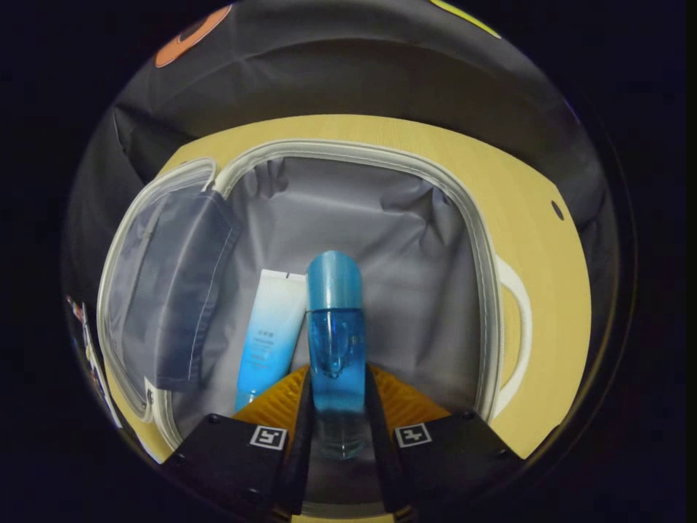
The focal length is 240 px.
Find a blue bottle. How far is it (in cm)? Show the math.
Location: (335, 327)
Edges: (310, 357), (365, 353)
Span in pixels = √((365 - 310)² + (357 - 353)²) = 55 px
Real span ≈ 3.0 cm
Depth = focal length × real span / span in pixels = 240 × 3.0 / 55 = 13.1 cm
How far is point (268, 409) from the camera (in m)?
0.10
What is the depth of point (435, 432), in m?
0.07
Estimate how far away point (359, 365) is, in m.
0.12
